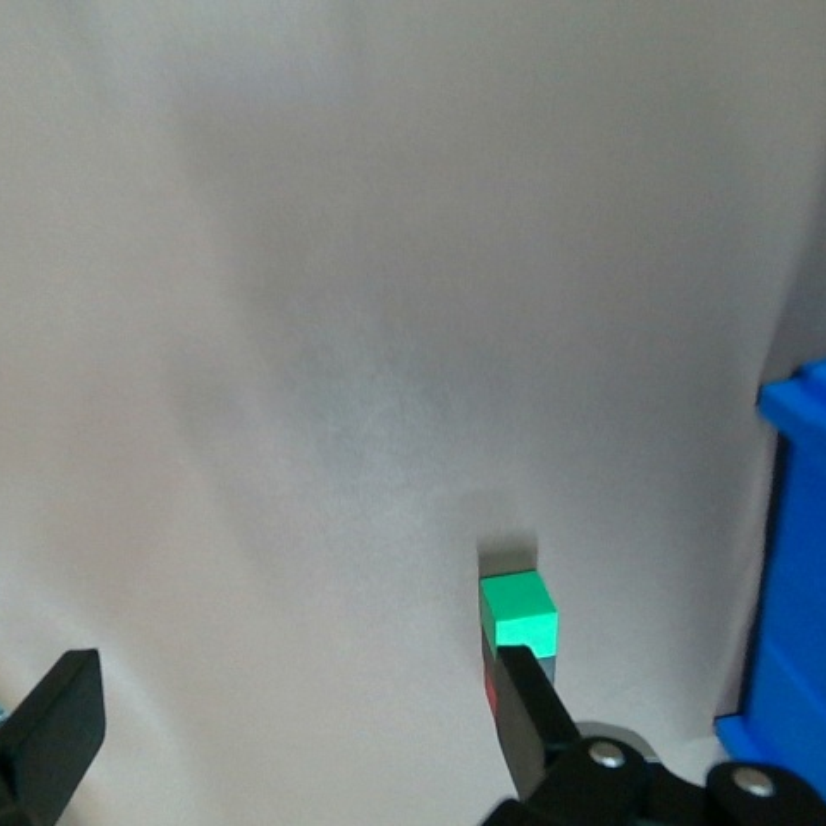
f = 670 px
- alignment offset from the gripper axis to the large blue bin at column 814, row 709: Right 11.2 in, down 5.3 in.
- remaining stroke from the gripper tips to the green cube at column 517, row 603: 7.9 in.
- camera range to the large blue bin at column 814, row 709: 14.9 in.
- left/right shift for the green cube at column 517, row 603: Right 4.3 in.
